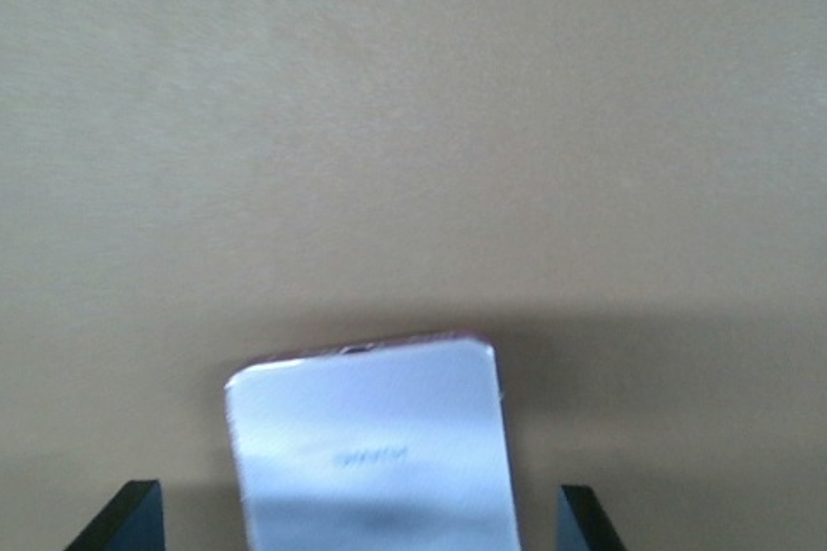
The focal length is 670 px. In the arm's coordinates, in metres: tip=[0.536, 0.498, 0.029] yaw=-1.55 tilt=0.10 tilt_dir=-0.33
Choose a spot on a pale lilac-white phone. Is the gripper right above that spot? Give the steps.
Pale lilac-white phone: pixel (377, 494)
Going straight down, the gripper lands at: (367, 479)
Gap right in the picture ≈ 0.003 m
Gap up in the picture ≈ -0.004 m
Picture right, in the arm's axes = (cos(yaw), sin(yaw)) = (cos(-1.55), sin(-1.55)) = (0.021, -1.000)
Picture up, in the arm's axes = (-sin(yaw), cos(yaw)) = (1.000, 0.021)
Move = gap right × picture right + gap up × picture up = 0.003 × (0.021, -1.000) + (-0.004) × (1.000, 0.021) = (-0.004, -0.003) m
Target = tip + move = (0.536, 0.498) + (-0.004, -0.003) = (0.532, 0.495) m
Distance to move = √((-0.004)² + (-0.003)²) = 0.005 m
Lined up (within 0.02 m)? 0.005 < 0.02, so yes
